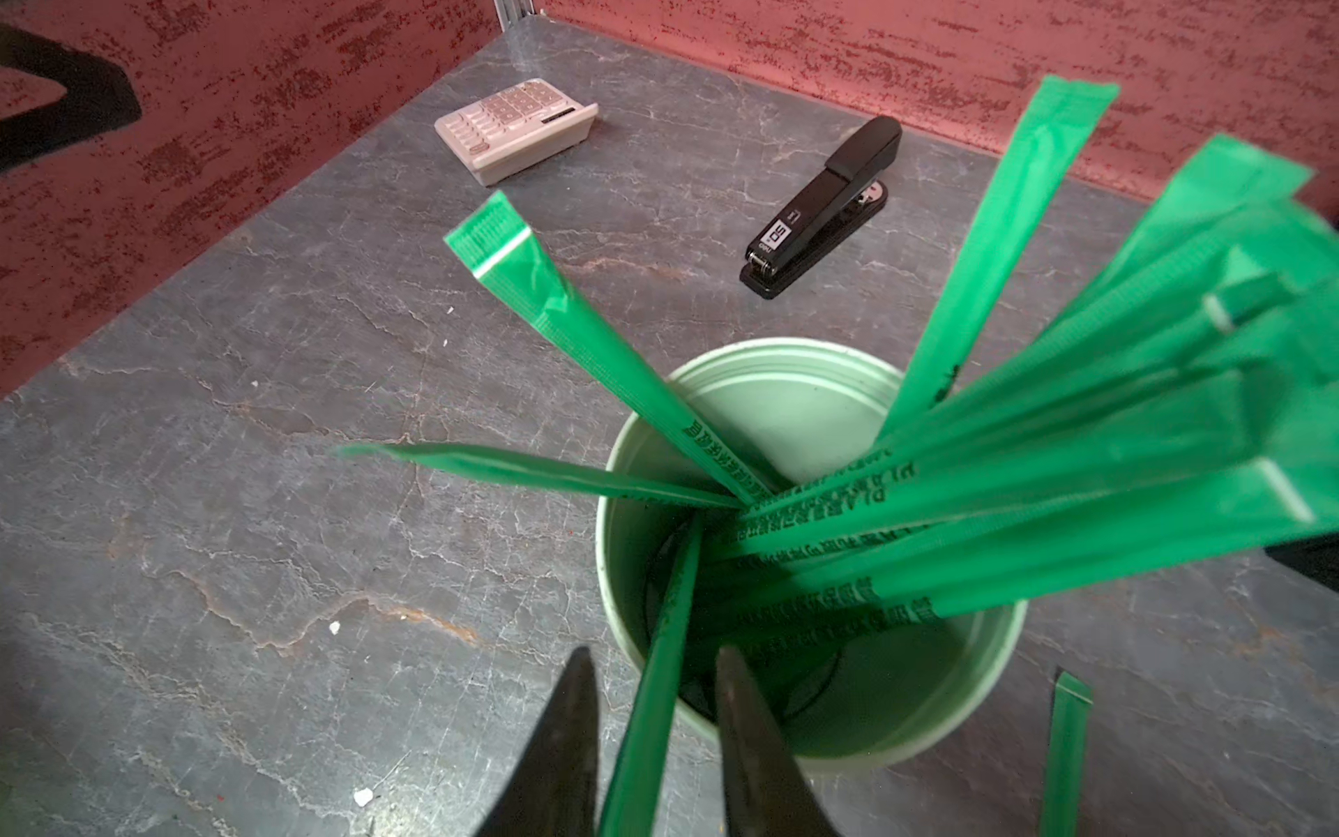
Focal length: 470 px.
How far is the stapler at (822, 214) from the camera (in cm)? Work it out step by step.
Real size ≈ 14.8 cm
Edges: (750, 287), (900, 137)
Apparent size = √((900 - 750)² + (287 - 137)²) = 212 px
Depth = focal length × real size / apparent size = 470 × 14.8 / 212 = 32.8 cm
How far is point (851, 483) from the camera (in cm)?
12.5
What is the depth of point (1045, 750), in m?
0.220
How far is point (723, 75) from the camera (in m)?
0.489
